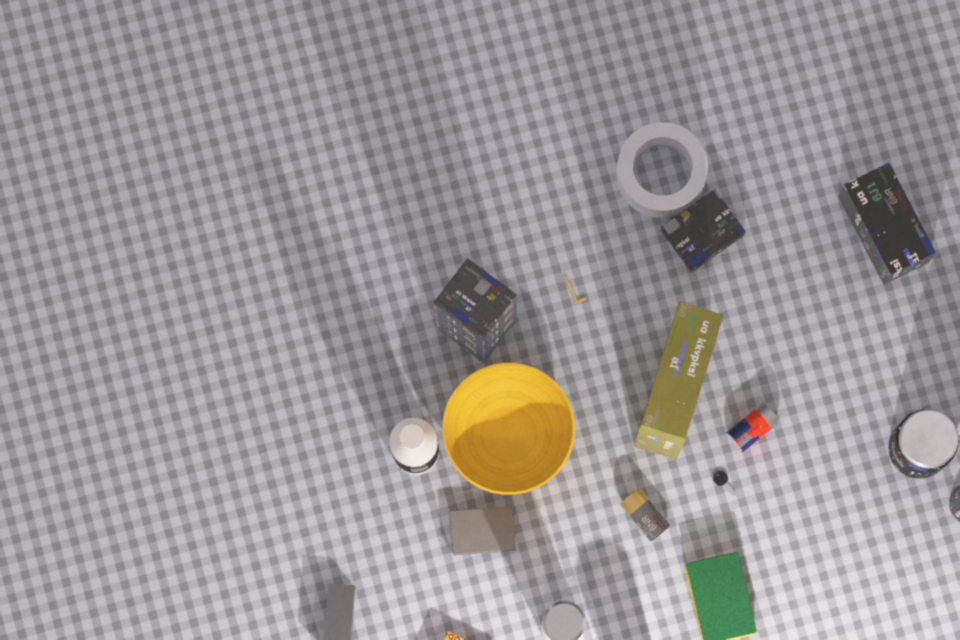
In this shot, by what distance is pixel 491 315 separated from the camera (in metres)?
3.822

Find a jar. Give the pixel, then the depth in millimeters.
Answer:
[923, 443], 3886 millimeters

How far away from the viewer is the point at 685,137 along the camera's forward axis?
4011mm

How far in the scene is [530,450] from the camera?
3.993m

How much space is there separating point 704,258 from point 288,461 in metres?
0.585

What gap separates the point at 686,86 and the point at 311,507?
2.371 feet

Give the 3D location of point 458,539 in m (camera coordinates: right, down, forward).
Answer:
(-0.027, 0.274, 3.959)

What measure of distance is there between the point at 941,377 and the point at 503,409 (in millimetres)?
556

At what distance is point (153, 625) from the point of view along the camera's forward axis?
156.18 inches

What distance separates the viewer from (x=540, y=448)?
3.991 metres

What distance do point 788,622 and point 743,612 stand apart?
0.071m

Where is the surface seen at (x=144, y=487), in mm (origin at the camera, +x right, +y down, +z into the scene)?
(-423, 211, 3995)

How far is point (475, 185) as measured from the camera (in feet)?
13.296

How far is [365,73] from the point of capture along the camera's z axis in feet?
13.379

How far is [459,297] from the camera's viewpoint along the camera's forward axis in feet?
12.551
